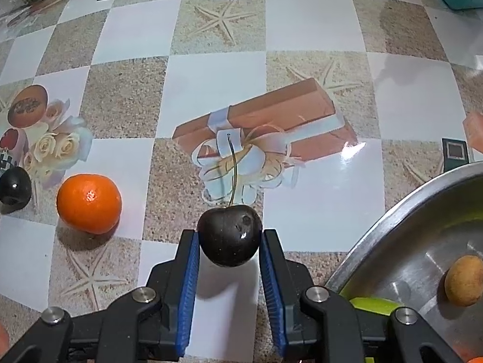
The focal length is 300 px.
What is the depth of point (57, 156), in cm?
19.0
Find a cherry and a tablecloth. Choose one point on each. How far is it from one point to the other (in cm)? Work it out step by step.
Cherry: at (228, 235), depth ~ 11.5 cm
Tablecloth: at (218, 71), depth ~ 18.6 cm
Difference in the image plane ~ 8.7 cm
Depth difference = 18.6 - 11.5 = 7.1 cm
Total distance = sqrt(difference in the image plane**2 + depth difference**2) = sqrt(8.7**2 + 7.1**2) = 11.2 cm
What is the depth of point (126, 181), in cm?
17.4
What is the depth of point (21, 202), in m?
0.17
